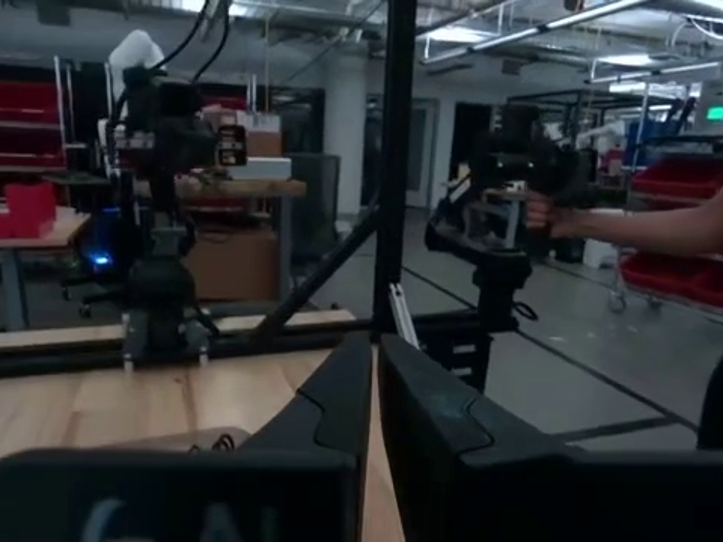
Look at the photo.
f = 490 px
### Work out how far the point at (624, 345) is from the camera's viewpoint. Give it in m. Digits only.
3.12

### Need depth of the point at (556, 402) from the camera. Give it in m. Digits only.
2.39

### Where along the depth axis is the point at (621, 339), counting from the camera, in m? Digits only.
3.24

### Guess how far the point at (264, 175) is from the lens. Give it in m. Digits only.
2.41

